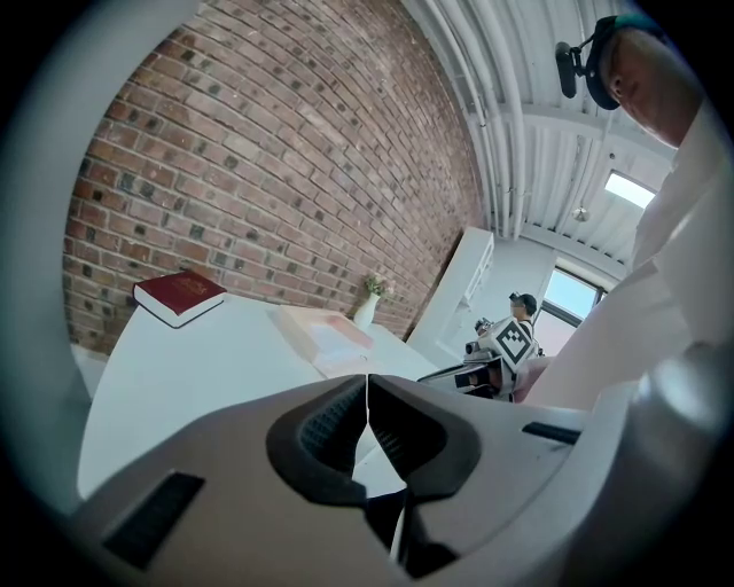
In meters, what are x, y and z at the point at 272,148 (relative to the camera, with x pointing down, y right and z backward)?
(-0.509, -0.343, -0.458)

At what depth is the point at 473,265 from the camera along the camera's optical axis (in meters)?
1.579

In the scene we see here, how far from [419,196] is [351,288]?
2.560 feet

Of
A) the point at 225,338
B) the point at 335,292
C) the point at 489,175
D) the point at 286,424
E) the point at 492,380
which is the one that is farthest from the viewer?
the point at 489,175

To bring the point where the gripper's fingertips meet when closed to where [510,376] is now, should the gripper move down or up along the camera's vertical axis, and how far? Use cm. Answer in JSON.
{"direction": "down", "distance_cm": 7.7}

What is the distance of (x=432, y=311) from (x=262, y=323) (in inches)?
61.53

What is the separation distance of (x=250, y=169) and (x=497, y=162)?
225.5 cm

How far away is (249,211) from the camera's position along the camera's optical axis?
0.512 metres

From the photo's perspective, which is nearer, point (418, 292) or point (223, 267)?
point (223, 267)

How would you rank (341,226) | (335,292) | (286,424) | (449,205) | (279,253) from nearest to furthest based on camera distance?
(286,424) < (279,253) < (341,226) < (335,292) < (449,205)

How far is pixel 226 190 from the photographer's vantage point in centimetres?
43.0

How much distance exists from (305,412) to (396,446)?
0.058m

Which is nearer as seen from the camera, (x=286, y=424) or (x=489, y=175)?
(x=286, y=424)

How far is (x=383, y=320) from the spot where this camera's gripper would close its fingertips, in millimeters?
1324

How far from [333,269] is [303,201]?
363mm

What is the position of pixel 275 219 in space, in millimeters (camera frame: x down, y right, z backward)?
(-280, -360, -589)

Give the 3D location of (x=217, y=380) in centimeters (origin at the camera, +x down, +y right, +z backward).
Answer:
(17.4, -30.1, -25.5)

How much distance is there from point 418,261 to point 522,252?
7.916ft

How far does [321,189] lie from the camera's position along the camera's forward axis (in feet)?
2.145

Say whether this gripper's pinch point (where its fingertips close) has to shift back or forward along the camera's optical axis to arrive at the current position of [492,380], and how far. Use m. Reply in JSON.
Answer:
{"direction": "forward", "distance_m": 0.112}

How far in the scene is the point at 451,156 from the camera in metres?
1.136

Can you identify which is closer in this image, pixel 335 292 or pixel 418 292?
pixel 335 292

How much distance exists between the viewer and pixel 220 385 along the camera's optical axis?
0.250m

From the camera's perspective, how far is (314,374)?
1.464 feet

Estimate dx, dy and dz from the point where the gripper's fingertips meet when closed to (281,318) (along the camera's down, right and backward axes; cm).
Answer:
(4.0, -32.9, -47.6)

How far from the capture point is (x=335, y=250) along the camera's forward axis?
0.834 meters

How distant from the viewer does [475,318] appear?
2511 mm
